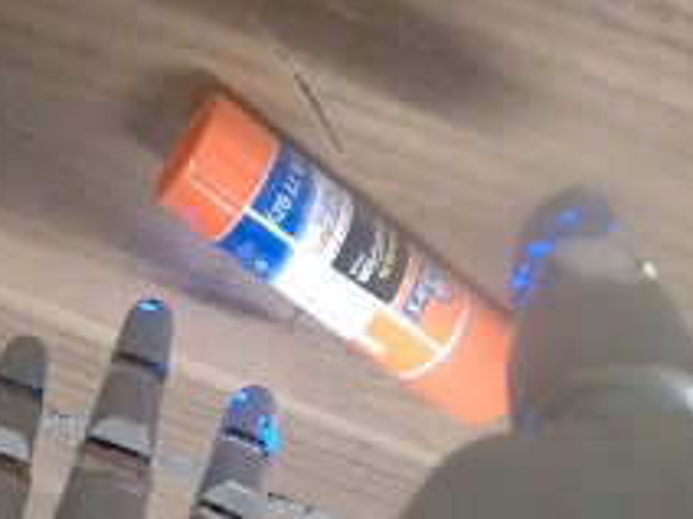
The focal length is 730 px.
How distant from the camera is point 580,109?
0.17 metres

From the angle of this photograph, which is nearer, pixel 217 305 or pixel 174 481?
pixel 217 305

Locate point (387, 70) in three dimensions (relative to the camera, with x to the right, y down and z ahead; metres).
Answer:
(0.006, -0.035, 0.168)

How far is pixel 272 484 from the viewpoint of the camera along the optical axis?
0.31 m

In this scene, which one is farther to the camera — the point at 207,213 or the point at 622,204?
the point at 622,204

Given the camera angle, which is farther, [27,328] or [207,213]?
[27,328]

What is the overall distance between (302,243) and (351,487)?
15.6cm

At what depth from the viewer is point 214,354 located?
0.25 metres

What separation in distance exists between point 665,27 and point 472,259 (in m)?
0.06

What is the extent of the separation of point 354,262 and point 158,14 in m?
0.07

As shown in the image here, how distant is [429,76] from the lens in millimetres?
168

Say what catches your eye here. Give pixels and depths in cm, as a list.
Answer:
- glue stick (335, 262): 17.2 cm

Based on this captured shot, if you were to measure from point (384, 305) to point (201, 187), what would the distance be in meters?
0.05

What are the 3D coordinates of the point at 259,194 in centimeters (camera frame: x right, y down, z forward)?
(-2.0, -1.3, 16.3)

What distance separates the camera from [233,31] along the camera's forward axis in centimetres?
16.5

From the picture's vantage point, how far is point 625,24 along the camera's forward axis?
15.8 cm

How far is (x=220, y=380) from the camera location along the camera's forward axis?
0.26m

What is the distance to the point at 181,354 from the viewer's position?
0.25 metres
